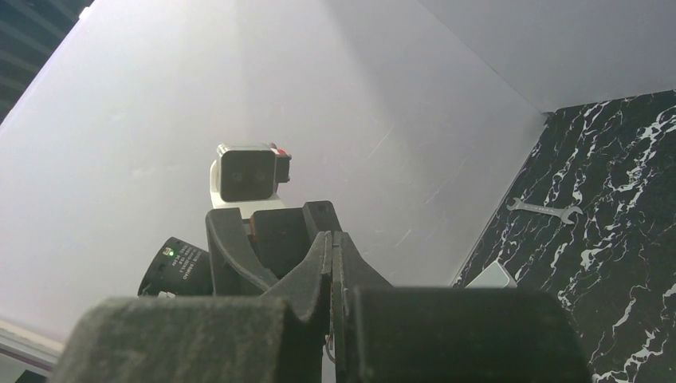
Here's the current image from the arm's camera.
[request] I want to know how far pixel (190, 128) is from the camera. No need to be exact. Tell me briefly.
[reply] The z-distance from the camera to pixel (190, 128) is 70 cm.
[request] Length of the straight line joining pixel (190, 128) and pixel (590, 30)? No need to be exact. Tell me briefly.
[reply] The 3D distance between pixel (190, 128) and pixel (590, 30) comes to 78 cm.
[request] whats closer to the camera pixel (577, 222) or pixel (485, 223)
Answer in a sentence.
[reply] From the camera's viewpoint, the closer of pixel (577, 222) and pixel (485, 223) is pixel (577, 222).
[request] is pixel (78, 357) nearer to camera compared to pixel (631, 151)
True or false?
[reply] True.
[request] Find the depth of pixel (552, 285). No need to be exact. Tell me briefly.
[reply] The camera depth at pixel (552, 285) is 60 cm.
